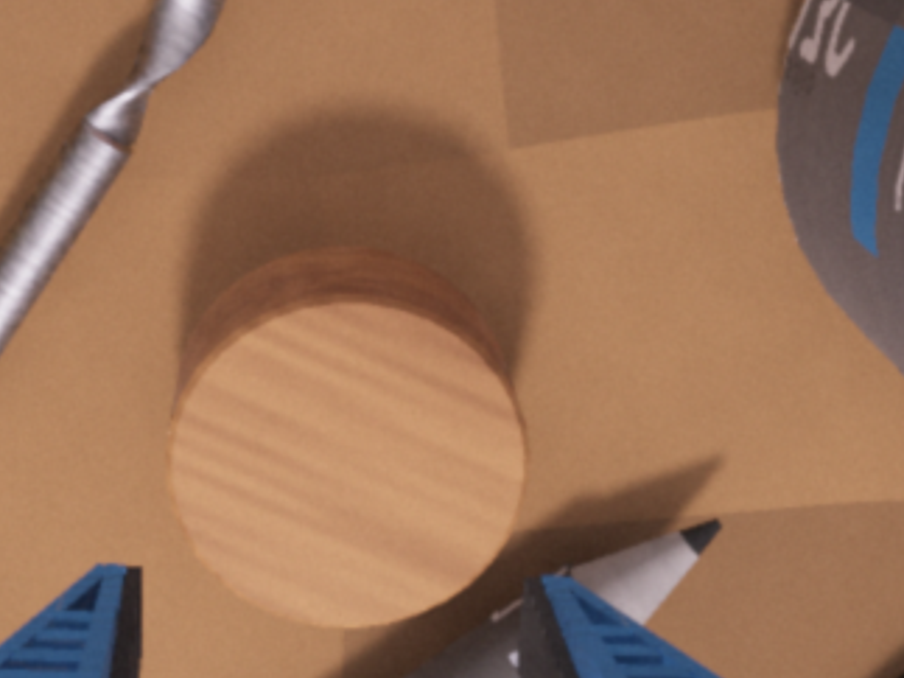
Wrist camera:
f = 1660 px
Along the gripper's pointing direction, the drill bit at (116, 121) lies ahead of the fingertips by 58 millimeters.
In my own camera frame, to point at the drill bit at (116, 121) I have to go up.
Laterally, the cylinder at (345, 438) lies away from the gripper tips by 4 millimeters right.
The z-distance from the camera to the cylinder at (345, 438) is 191 millimeters.
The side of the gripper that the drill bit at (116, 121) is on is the left.
